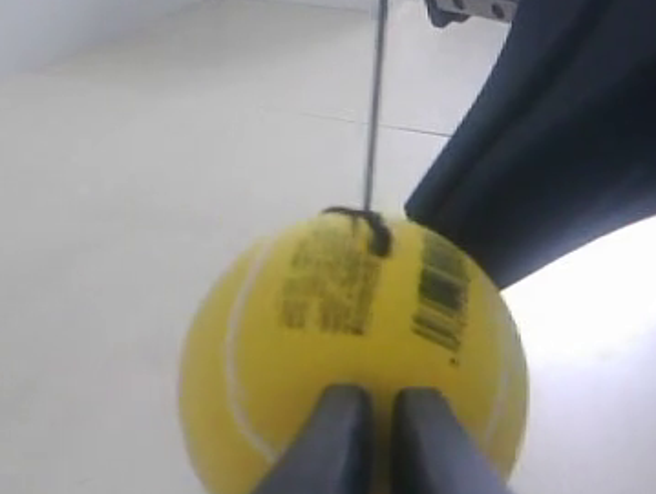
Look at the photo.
From the lens, pixel 293,311 is about 13 centimeters away.
The estimated depth of pixel 426,372 from the camera is 13 centimeters.
The actual distance between pixel 295,264 and pixel 324,46 is close to 90 centimeters.
The distance between the lens and pixel 322,418 is 10 centimeters.
Out of pixel 295,264 and pixel 324,46, the one further from the camera is pixel 324,46.
The distance from the camera to pixel 328,182 is 68 centimeters.
Pixel 428,328 has a depth from the camera of 13 centimeters.
